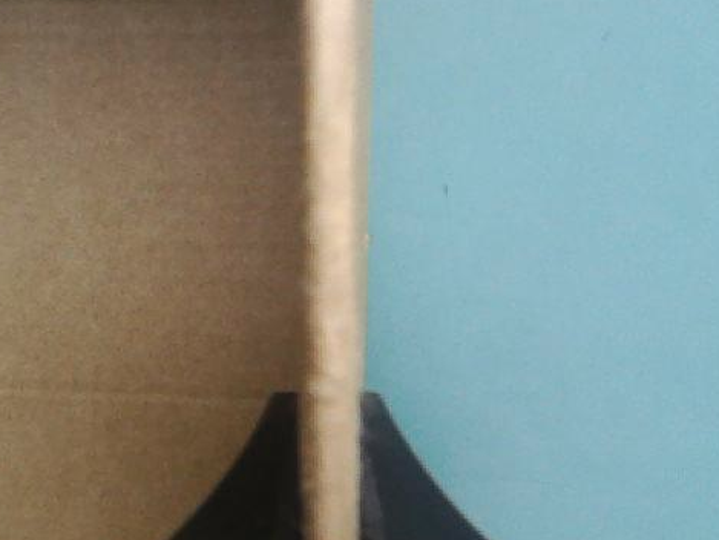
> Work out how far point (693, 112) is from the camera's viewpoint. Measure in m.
The depth is 0.29 m.
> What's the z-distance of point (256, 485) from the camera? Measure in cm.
The camera is 9 cm from point (256, 485).
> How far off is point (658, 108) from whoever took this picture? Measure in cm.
29 cm, roughly.
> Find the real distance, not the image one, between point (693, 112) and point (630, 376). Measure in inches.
Around 4 in, point to point.
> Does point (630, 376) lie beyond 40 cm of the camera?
no
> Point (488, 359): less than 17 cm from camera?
no
